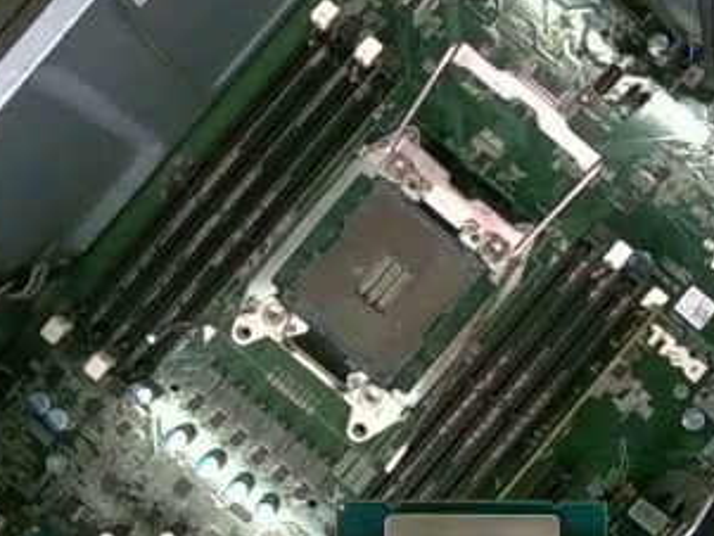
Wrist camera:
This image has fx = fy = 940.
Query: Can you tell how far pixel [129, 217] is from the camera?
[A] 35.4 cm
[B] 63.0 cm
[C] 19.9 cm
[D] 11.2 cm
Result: A
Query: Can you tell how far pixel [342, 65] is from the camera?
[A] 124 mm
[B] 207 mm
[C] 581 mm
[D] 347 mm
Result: D
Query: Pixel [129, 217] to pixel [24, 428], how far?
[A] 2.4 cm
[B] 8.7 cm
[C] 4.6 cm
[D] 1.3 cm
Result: B
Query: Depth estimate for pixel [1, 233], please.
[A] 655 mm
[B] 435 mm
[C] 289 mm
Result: C
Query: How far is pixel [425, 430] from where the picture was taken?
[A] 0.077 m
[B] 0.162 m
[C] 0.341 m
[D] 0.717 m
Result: C
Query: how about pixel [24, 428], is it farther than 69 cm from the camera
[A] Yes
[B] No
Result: B
